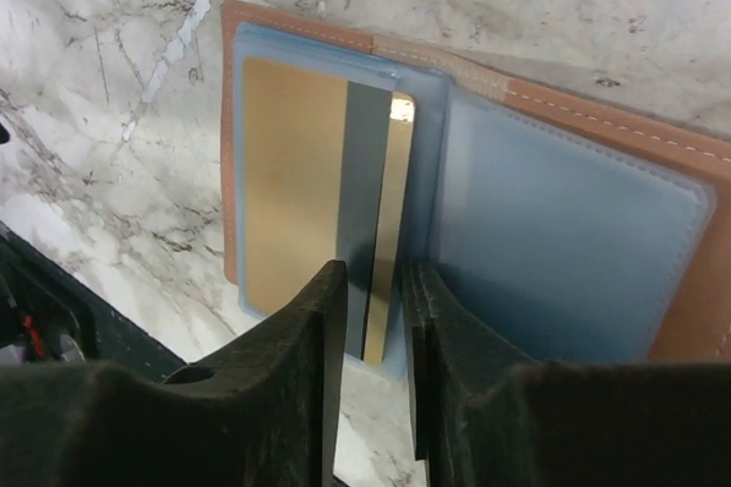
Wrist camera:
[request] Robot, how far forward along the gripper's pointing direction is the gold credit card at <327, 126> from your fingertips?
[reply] Around 2.6 cm to go.
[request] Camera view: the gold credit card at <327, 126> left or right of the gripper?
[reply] For the gold credit card at <327, 126>, it's left.
